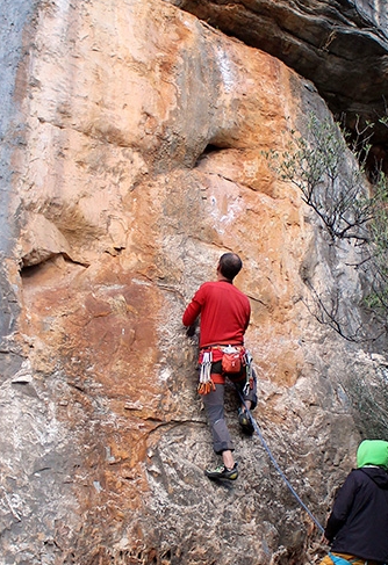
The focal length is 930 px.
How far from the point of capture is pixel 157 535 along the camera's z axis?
252 inches

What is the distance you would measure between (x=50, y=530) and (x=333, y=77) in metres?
6.02

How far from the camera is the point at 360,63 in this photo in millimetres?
9904

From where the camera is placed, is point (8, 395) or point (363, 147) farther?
point (363, 147)

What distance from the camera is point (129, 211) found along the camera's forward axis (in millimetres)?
7516

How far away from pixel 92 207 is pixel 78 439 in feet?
6.09

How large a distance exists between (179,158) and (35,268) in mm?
1820

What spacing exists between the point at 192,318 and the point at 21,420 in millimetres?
1602

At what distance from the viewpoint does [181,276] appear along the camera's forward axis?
25.1 ft

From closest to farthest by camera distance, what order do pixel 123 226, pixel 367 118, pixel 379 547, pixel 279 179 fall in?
pixel 379 547 → pixel 123 226 → pixel 279 179 → pixel 367 118

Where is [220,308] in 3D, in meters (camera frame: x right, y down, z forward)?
(0.19, 0.19, 7.08)

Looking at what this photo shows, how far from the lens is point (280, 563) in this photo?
6.91m

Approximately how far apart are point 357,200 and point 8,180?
11.0 ft

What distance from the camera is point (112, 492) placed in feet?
21.1

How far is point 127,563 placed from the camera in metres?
6.25

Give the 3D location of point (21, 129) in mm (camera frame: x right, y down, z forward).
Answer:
(-1302, -1156, 6873)

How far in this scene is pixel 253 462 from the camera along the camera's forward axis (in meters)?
7.21

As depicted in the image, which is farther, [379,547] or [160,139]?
[160,139]

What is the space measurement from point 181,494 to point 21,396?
1340 millimetres

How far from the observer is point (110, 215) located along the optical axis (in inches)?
290

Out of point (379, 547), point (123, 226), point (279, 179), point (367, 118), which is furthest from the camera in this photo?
point (367, 118)

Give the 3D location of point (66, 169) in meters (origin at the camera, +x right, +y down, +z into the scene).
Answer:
(-0.99, -0.88, 7.12)

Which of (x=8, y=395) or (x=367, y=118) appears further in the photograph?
(x=367, y=118)
